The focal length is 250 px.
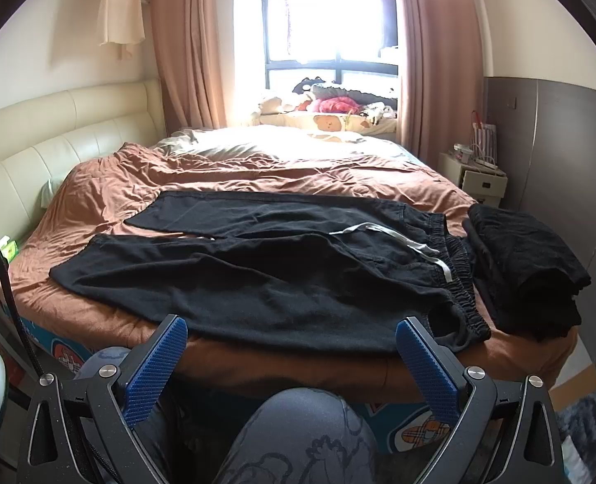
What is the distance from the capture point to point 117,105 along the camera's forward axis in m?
1.18

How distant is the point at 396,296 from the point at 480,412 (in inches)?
10.85

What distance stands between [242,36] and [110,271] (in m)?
1.92

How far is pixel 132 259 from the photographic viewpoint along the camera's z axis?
44.1 cm

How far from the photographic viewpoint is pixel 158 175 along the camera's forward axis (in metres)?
0.85

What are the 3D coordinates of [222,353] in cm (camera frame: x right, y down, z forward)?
(-8.6, 12.8, 27.3)

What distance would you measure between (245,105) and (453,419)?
6.343ft

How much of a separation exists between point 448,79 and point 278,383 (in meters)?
2.07

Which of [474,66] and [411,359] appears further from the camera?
[474,66]

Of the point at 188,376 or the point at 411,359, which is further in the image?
the point at 188,376

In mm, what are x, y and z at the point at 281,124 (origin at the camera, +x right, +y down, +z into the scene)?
(-103, -771, 1602)

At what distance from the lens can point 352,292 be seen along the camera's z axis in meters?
0.33

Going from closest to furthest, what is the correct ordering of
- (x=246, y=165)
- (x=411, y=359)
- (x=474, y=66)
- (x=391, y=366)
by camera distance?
1. (x=411, y=359)
2. (x=391, y=366)
3. (x=246, y=165)
4. (x=474, y=66)

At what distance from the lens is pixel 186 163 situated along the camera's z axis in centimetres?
98.5

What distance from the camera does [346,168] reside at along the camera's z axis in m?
0.85

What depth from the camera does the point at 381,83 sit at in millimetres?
1953

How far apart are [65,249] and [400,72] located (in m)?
1.91

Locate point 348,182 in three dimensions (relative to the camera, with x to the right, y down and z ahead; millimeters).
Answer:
(140, -164, 704)

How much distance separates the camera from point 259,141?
1.16 metres

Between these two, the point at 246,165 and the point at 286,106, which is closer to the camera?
the point at 246,165

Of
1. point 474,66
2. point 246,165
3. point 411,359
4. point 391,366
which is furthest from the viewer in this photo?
point 474,66

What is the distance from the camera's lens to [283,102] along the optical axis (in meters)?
1.70

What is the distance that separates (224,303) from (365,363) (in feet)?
0.63
